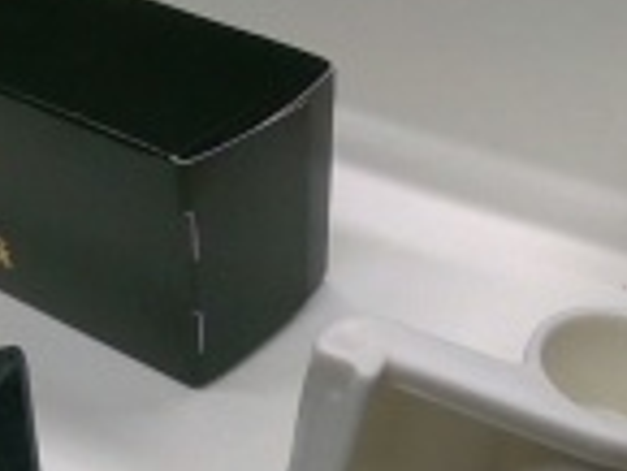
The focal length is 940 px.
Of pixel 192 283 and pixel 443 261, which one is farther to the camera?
pixel 443 261

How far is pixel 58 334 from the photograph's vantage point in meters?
0.21

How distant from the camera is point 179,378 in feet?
0.64

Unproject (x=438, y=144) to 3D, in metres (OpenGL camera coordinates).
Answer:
(0.038, 0.027, -0.282)

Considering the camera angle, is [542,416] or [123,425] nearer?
[542,416]

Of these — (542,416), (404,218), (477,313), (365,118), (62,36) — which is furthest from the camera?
(365,118)

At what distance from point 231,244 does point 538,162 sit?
4.92 inches

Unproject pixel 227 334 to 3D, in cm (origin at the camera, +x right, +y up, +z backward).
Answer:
(-1.7, -2.0, -19.0)

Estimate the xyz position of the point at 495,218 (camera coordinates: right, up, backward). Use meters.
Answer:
(0.050, 0.005, -0.256)

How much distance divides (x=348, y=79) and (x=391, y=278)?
83mm

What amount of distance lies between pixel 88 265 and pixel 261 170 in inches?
1.62

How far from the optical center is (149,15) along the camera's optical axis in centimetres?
20.4

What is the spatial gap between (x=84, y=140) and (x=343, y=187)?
107 millimetres

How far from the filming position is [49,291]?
0.672 feet

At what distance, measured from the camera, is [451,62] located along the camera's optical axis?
272 millimetres

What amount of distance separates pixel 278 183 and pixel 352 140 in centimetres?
10.5

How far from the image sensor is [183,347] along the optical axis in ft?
0.61

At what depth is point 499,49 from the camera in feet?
0.86

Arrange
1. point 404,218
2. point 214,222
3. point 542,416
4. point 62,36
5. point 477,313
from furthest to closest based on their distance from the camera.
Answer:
point 404,218 → point 477,313 → point 62,36 → point 214,222 → point 542,416

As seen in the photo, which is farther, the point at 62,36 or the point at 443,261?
the point at 443,261

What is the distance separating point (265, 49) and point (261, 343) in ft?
0.20

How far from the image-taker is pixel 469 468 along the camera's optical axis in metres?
0.09

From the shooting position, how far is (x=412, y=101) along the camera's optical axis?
0.28 m
